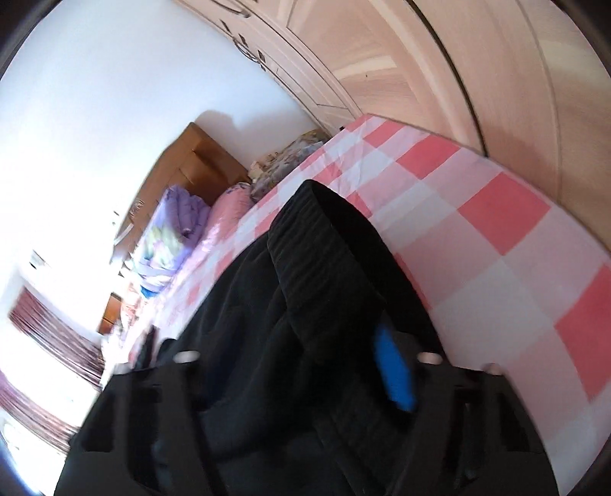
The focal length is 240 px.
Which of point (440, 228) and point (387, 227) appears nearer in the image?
point (440, 228)

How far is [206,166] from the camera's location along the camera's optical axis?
1.458 metres

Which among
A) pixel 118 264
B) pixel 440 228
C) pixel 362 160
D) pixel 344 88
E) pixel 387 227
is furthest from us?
pixel 118 264

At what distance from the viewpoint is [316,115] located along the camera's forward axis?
3.664 feet

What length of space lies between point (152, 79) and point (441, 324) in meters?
2.021

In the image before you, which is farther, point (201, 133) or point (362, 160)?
point (201, 133)

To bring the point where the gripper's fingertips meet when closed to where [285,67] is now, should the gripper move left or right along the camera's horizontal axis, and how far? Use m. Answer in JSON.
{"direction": "left", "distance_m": 0.080}

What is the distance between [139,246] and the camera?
4.155 ft

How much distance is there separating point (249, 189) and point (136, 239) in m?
1.249

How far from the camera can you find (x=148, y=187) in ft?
4.985

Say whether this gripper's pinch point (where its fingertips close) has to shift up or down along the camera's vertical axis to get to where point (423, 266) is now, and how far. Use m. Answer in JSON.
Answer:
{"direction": "up", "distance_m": 0.026}

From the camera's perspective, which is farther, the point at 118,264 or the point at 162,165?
the point at 118,264

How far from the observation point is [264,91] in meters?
1.324

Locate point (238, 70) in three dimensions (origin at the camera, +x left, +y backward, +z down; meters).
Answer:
(0.478, -1.190, -1.237)

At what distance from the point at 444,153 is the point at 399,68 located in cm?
9.9

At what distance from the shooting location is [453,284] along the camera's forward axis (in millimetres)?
129

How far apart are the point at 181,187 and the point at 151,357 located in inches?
48.96

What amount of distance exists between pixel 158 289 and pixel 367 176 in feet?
4.968

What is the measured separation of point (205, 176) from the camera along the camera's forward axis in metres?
1.492

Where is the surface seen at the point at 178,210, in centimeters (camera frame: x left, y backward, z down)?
(78.7, -125.6, -25.4)

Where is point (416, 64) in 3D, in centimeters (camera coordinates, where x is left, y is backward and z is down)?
(-9.4, -13.8, -16.3)

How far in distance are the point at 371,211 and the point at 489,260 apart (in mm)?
131

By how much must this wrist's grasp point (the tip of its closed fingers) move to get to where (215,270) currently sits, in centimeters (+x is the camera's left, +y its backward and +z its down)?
(19.2, -32.7, 0.1)

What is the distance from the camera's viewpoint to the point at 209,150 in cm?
145.1

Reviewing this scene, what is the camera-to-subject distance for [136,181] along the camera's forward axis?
1.535 metres

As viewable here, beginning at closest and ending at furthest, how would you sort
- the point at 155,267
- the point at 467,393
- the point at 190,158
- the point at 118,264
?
the point at 467,393
the point at 155,267
the point at 190,158
the point at 118,264

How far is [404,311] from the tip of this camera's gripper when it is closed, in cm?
6.0
